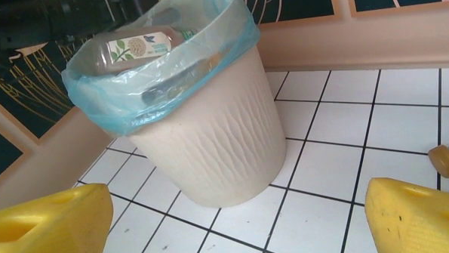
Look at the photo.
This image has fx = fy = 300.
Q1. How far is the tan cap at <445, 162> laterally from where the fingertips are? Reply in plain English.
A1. Seen from the wrist camera, the tan cap at <445, 162> is offset from the fingertips by 10.6 in to the right.

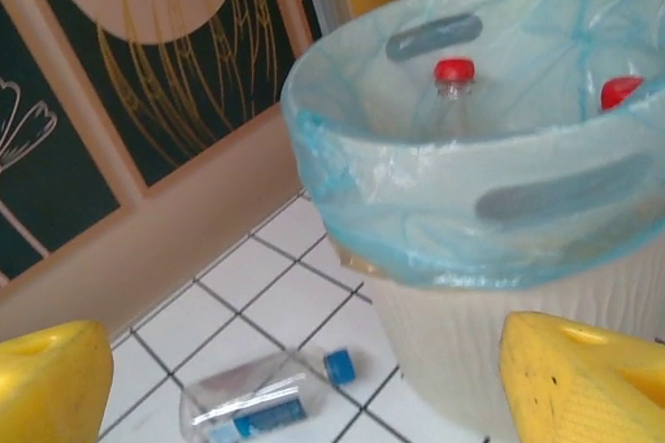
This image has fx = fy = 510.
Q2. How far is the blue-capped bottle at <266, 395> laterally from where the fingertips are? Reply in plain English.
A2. Seen from the wrist camera, the blue-capped bottle at <266, 395> is offset from the fingertips by 1.0 in to the left.

